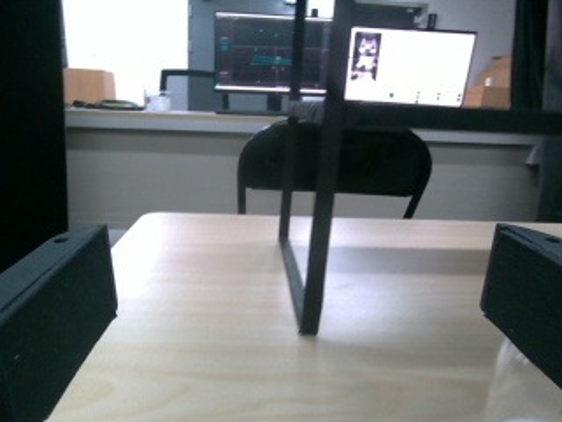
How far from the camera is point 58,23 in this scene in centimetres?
108.1

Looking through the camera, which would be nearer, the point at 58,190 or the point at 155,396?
the point at 155,396

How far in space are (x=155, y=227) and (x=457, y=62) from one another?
70.55 inches

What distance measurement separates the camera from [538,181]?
65.31 inches

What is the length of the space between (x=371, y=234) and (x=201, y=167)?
113.6 cm

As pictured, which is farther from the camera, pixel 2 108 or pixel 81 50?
pixel 81 50

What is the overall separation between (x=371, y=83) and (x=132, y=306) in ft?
5.804

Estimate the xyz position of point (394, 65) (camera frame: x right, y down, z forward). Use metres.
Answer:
(0.529, -0.679, 1.820)

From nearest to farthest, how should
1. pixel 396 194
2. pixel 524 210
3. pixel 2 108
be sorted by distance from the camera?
pixel 396 194 → pixel 2 108 → pixel 524 210

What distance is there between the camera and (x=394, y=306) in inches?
12.83

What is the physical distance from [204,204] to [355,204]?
624 mm

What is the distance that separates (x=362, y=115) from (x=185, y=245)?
11.11 inches

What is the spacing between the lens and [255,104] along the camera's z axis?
2.100 metres

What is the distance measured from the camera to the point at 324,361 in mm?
247

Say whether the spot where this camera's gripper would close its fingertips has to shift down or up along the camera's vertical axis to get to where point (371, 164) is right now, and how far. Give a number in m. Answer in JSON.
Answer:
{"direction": "up", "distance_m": 0.107}

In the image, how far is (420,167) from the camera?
33.25 inches

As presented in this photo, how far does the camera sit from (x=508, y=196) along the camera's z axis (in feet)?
5.477

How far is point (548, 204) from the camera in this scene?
139.0 centimetres

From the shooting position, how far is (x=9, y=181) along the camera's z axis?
1.111m

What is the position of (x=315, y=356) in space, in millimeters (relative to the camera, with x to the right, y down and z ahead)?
(22, 95, 252)

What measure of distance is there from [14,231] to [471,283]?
126.5 centimetres

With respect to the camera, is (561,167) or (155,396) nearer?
(155,396)

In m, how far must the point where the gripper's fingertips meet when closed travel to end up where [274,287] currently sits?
0.241

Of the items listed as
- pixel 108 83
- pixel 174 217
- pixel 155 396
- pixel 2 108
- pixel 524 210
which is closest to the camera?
pixel 155 396

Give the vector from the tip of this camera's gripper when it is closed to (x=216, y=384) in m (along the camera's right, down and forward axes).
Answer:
(-0.040, 0.093, 0.106)

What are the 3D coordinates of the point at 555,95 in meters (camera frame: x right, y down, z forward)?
(0.965, -0.405, 1.391)

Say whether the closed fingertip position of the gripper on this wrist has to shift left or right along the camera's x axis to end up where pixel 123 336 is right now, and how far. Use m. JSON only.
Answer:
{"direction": "left", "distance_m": 0.113}
